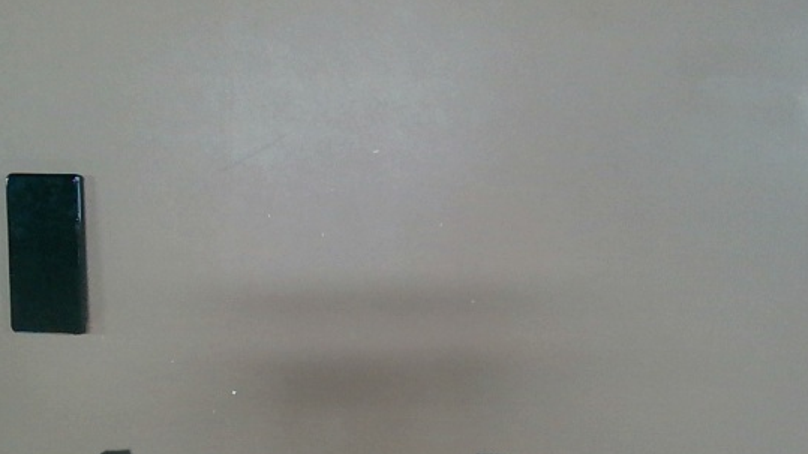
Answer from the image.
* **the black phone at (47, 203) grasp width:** 0.074 m
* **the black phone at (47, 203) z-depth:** 0.556 m
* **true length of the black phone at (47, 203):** 0.155 m
